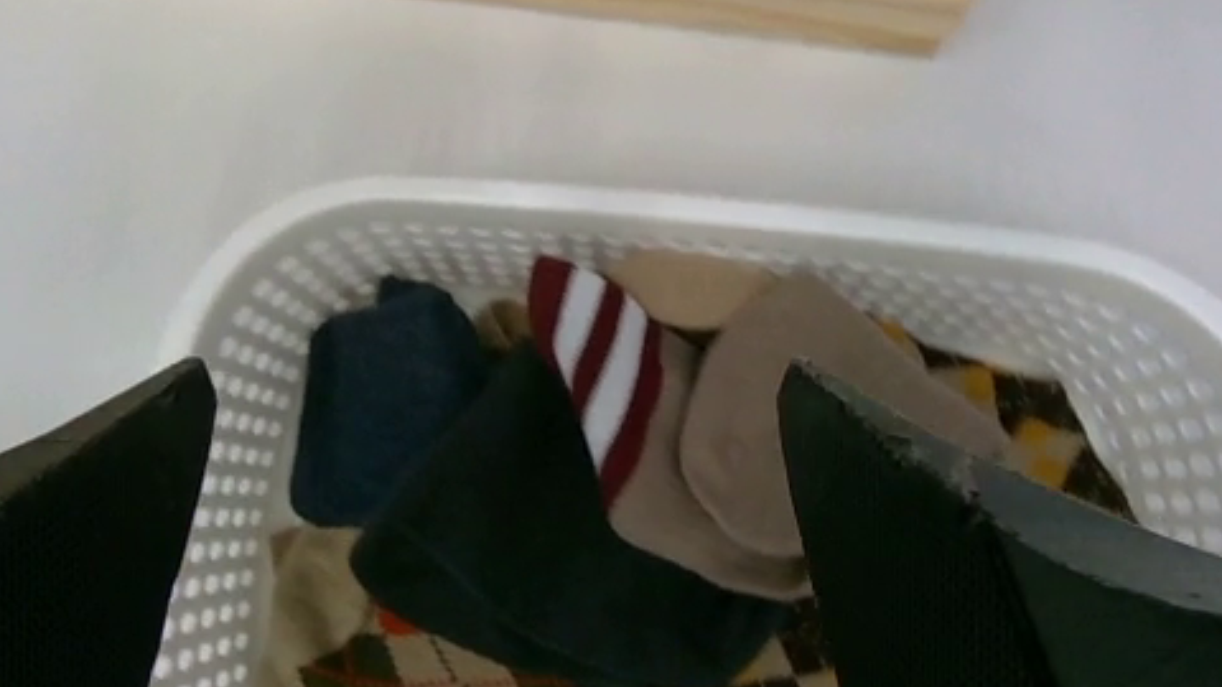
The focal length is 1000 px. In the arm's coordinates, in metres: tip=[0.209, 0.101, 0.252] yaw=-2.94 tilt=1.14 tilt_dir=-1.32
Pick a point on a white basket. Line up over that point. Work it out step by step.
White basket: at (1192, 410)
Spot straight below the gripper: (551, 449)
Gap right in the image ≈ 0.206 m
Gap up in the image ≈ 0.012 m
Image right, in the arm's axes = (cos(yaw), sin(yaw)) = (cos(-2.94), sin(-2.94)) = (-0.980, -0.200)
Image up, in the arm's axes = (-sin(yaw), cos(yaw)) = (0.200, -0.980)
Move = gap right × image right + gap up × image up = 0.206 × (-0.980, -0.200) + 0.012 × (0.200, -0.980) = (-0.199, -0.053) m
New position = tip + move = (0.209, 0.101) + (-0.199, -0.053) = (0.010, 0.048) m
Length of the move = √((-0.199)² + (-0.053)²) = 0.206 m
Lined up before moving (within 0.02 m)? 0.206 ≥ 0.02, so no
